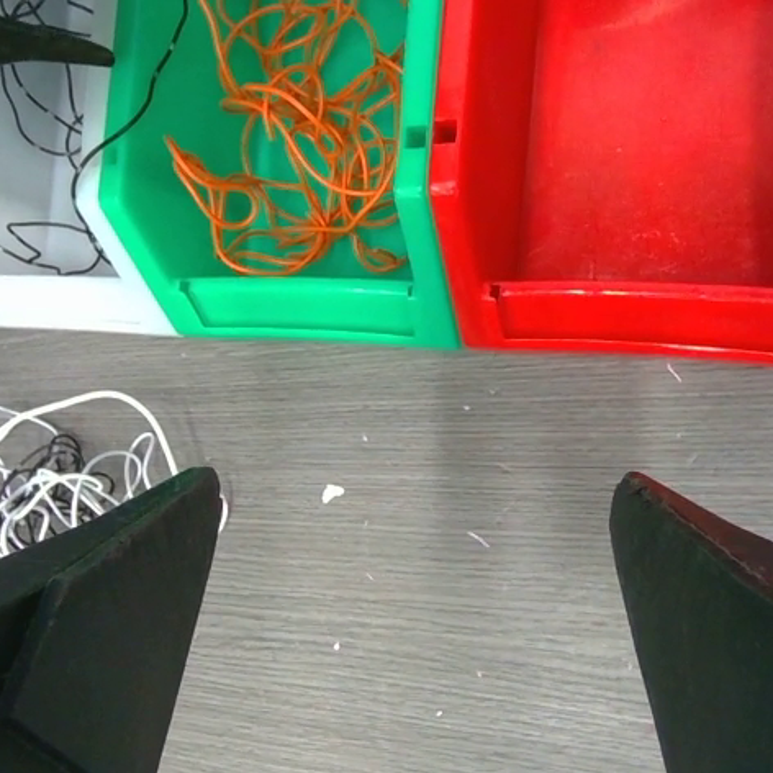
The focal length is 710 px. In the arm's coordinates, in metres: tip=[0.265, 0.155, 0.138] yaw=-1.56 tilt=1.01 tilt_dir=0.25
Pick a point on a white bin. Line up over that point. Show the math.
White bin: pixel (5, 179)
Going straight down, the gripper lands at: (535, 478)
Offset right in the picture ≈ -0.220 m
Offset up in the picture ≈ 0.131 m
Picture right, in the arm's axes = (cos(yaw), sin(yaw)) = (cos(-1.56), sin(-1.56)) = (0.011, -1.000)
Picture up, in the arm's axes = (-sin(yaw), cos(yaw)) = (1.000, 0.011)
Move = offset right × picture right + offset up × picture up = -0.220 × (0.011, -1.000) + 0.131 × (1.000, 0.011) = (0.129, 0.221) m
New position = tip + move = (0.265, 0.155) + (0.129, 0.221) = (0.394, 0.376) m
Distance to move = √(0.129² + 0.221²) = 0.256 m
Lined up before moving (within 0.02 m)? 0.256 ≥ 0.02, so no
